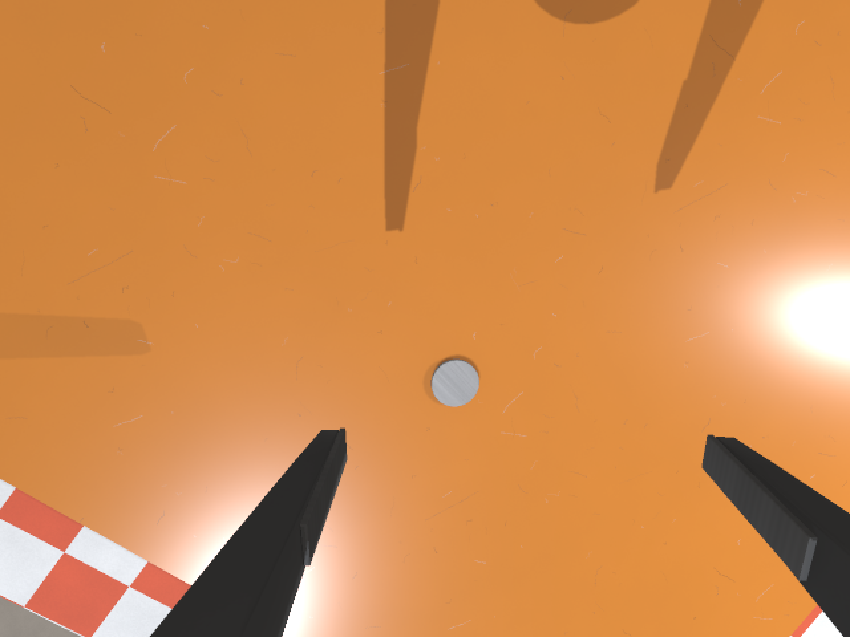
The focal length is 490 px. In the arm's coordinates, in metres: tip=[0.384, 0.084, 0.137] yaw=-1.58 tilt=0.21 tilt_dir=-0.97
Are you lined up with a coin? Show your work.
Coin: at (454, 382)
Where the gripper would land: (464, 371)
Offset right in the picture ≈ -0.004 m
Offset up in the picture ≈ -0.005 m
Picture right, in the arm's axes = (cos(yaw), sin(yaw)) = (cos(-1.58), sin(-1.58)) = (-0.009, -1.000)
Picture up, in the arm's axes = (-sin(yaw), cos(yaw)) = (1.000, -0.009)
Move = offset right × picture right + offset up × picture up = -0.004 × (-0.009, -1.000) + (-0.005) × (1.000, -0.009) = (-0.005, 0.004) m
New position = tip + move = (0.384, 0.084) + (-0.005, 0.004) = (0.379, 0.088) m
Distance to move = √((-0.005)² + 0.004²) = 0.006 m
Lined up (within 0.02 m)? 0.006 < 0.02, so yes
